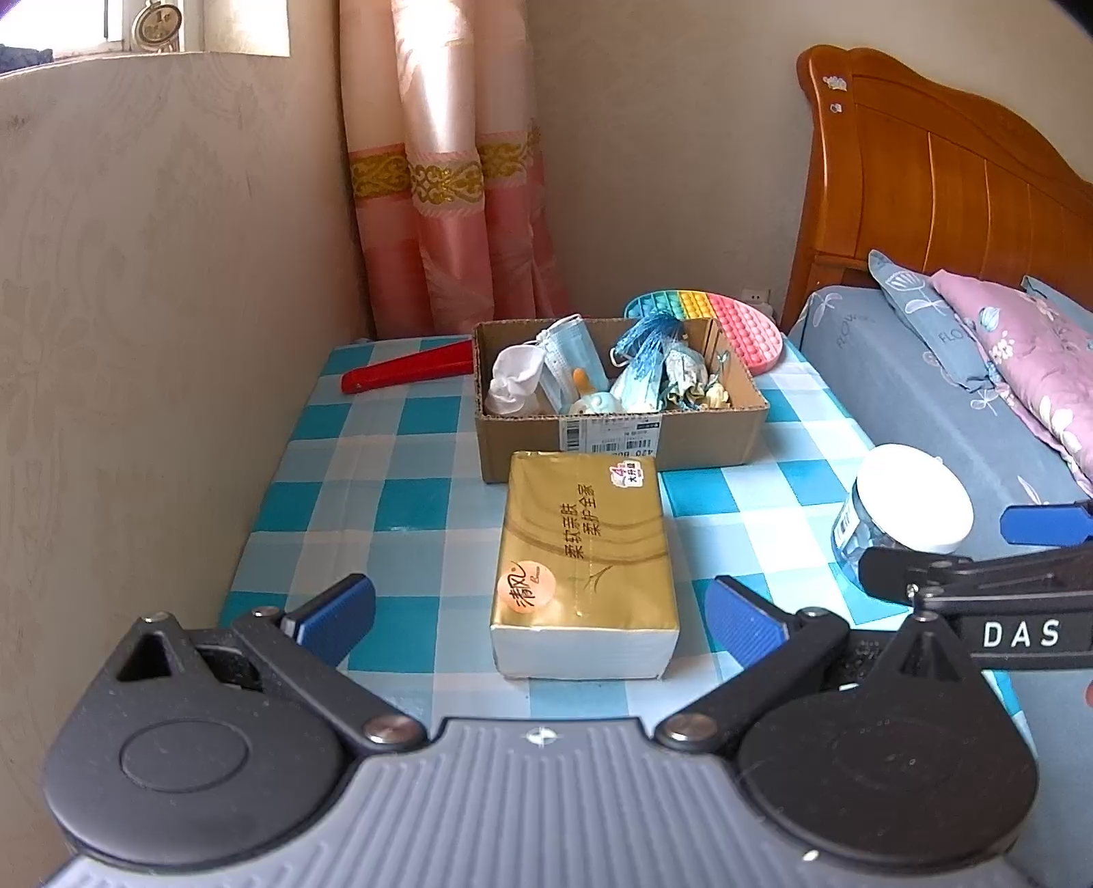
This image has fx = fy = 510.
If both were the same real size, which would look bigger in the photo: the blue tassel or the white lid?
the white lid

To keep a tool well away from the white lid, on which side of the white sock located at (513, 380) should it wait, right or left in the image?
left

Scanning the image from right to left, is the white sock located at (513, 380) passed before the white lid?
no

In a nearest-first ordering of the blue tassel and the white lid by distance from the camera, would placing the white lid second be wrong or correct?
wrong

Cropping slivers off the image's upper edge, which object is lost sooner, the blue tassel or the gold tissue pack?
the blue tassel

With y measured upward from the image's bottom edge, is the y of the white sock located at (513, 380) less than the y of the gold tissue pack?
no

